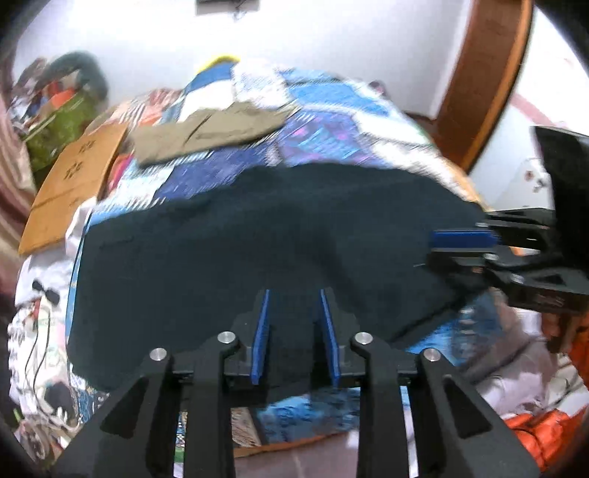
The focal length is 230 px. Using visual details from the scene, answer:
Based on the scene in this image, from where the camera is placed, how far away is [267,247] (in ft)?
0.653

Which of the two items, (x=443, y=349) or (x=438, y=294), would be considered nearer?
(x=443, y=349)

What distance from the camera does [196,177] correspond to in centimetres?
33.9

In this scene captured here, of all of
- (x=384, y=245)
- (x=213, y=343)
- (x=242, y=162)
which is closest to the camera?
(x=213, y=343)

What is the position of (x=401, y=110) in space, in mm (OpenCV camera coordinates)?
(1091, -1313, 1877)

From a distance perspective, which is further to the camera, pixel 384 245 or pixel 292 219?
pixel 292 219

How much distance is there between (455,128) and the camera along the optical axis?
1.625 meters

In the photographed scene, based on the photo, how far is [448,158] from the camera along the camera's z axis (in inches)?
62.51

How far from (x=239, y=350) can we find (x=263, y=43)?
174.2 centimetres

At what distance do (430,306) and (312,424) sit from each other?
126 millimetres

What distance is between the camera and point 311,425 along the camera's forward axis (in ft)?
0.390

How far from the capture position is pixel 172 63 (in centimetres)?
102.2

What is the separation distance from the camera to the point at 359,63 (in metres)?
1.385

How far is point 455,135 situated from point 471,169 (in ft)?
2.617

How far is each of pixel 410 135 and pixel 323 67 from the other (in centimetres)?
135.1

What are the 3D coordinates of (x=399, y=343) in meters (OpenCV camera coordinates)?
(0.074, 0.074, 0.138)

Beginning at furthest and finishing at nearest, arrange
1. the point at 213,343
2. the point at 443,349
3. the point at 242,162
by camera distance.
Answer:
the point at 242,162
the point at 443,349
the point at 213,343

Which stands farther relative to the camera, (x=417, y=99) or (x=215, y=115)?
(x=417, y=99)

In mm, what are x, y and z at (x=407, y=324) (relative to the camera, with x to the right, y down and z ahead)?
(82, 62, 144)

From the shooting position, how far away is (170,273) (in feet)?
0.606

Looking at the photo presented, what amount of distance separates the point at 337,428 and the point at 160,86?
184.4 centimetres

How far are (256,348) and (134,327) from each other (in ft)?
0.469

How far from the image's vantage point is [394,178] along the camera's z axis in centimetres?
26.8
